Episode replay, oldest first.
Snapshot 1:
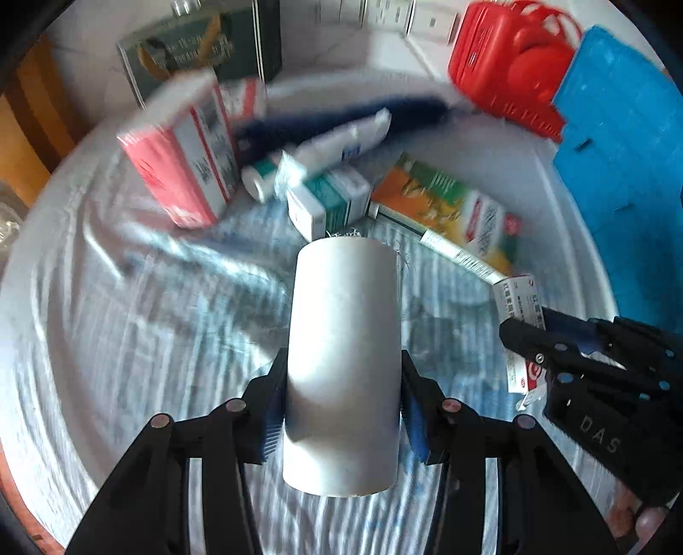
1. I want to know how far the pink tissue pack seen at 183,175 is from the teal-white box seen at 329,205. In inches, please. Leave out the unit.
4.4
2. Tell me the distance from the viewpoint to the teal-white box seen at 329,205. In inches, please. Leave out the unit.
7.3
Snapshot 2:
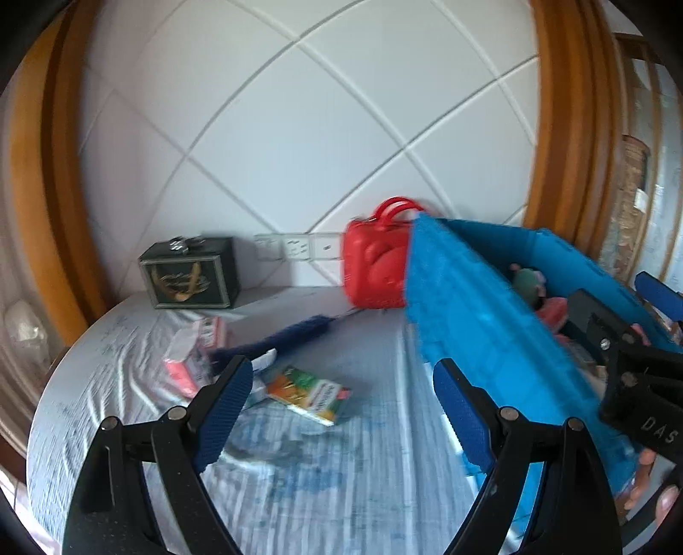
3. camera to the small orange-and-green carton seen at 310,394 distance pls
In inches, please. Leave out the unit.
17.4
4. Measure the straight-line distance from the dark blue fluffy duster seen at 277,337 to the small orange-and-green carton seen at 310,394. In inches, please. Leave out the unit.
6.5
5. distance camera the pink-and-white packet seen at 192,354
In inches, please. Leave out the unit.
16.1
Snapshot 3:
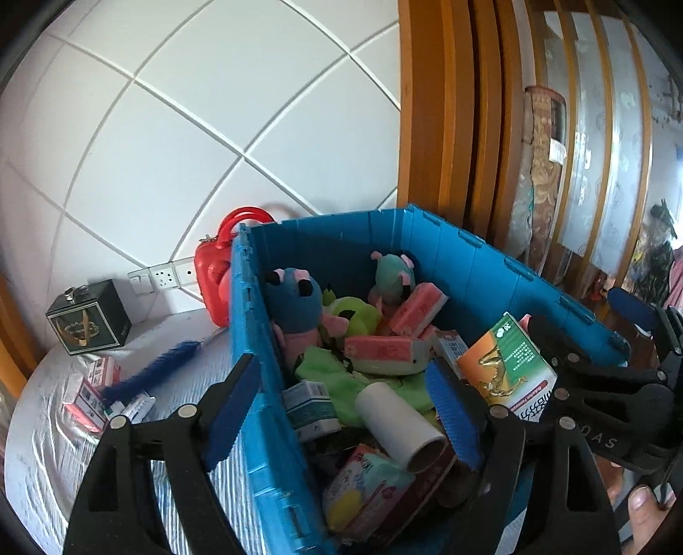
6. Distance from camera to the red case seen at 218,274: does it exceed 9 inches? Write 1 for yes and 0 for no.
1
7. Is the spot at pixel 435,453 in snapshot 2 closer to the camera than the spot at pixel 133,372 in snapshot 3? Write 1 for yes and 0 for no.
1
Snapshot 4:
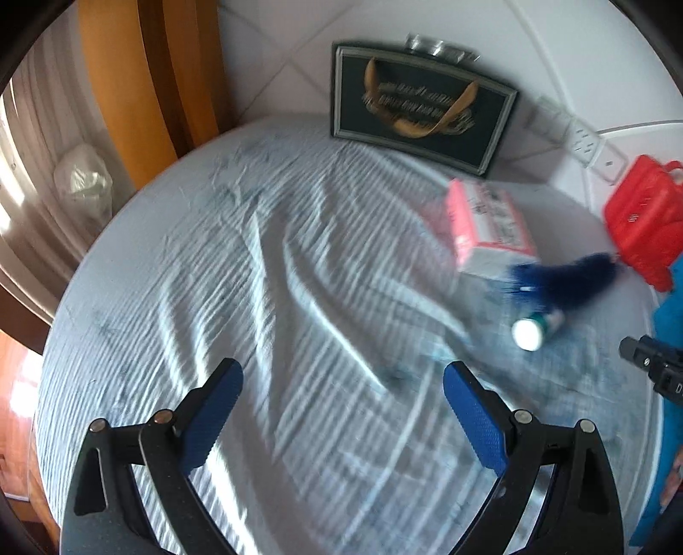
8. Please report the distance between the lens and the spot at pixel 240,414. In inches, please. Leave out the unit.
7.1
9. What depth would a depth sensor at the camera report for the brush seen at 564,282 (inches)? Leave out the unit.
8.7
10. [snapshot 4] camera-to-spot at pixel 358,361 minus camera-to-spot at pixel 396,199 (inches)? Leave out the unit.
-4.2
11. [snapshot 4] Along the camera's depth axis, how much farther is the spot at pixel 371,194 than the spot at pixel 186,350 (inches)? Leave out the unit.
4.6
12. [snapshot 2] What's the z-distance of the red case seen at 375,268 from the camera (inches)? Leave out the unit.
24.5
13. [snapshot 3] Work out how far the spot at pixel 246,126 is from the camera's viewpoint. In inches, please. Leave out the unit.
20.1
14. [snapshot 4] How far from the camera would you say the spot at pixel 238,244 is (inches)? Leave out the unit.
10.6
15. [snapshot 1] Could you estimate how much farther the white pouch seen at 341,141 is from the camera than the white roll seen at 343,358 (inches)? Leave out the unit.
3.7
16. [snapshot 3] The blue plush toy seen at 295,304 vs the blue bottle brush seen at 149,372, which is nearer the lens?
blue plush toy
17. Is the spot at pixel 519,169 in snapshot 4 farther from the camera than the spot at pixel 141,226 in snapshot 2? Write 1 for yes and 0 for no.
0
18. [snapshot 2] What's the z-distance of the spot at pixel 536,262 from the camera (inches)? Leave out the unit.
22.1
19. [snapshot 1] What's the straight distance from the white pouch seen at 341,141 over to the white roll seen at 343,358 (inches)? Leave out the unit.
6.8
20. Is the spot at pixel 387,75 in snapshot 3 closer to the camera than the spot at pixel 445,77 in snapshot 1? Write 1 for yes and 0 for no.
0
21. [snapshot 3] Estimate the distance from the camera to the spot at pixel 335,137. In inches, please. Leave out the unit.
22.8
